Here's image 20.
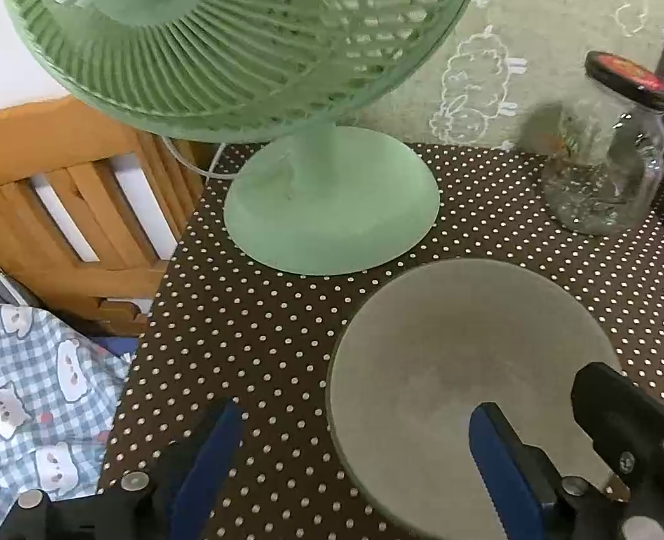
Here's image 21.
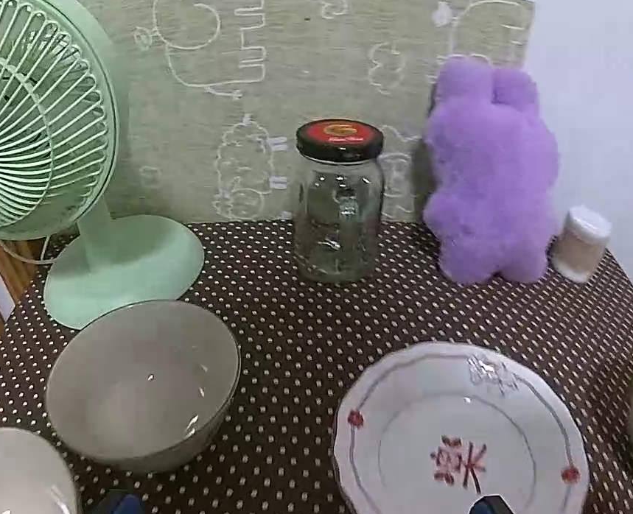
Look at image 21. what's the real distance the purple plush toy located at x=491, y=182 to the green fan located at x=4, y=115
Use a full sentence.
The Euclidean distance from the purple plush toy located at x=491, y=182 to the green fan located at x=4, y=115 measures 14.9 inches.
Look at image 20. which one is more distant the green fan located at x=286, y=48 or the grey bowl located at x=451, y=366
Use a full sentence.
Between the green fan located at x=286, y=48 and the grey bowl located at x=451, y=366, the more distant from the lens is the grey bowl.
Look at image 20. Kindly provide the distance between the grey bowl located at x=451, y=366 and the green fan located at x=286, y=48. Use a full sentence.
The green fan located at x=286, y=48 lies at a distance from the grey bowl located at x=451, y=366 of about 6.1 inches.
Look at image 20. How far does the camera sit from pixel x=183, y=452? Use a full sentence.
From the lens, pixel x=183, y=452 is about 3.2 inches away.
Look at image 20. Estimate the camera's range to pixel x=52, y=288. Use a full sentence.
Seen from the camera, pixel x=52, y=288 lies at a depth of 23.0 inches.
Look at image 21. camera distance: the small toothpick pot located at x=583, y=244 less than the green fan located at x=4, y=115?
No
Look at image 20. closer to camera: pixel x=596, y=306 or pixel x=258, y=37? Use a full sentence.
Between pixel x=596, y=306 and pixel x=258, y=37, the one more in the foreground is pixel x=258, y=37.
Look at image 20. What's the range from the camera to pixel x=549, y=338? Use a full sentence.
The camera sees pixel x=549, y=338 at a depth of 6.3 inches.
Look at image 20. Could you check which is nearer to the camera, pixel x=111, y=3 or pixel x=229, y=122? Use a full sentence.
Pixel x=111, y=3 and pixel x=229, y=122 differ in depth, and the closer of them is pixel x=111, y=3.
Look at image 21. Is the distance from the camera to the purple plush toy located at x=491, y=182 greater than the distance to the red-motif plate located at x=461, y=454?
Yes
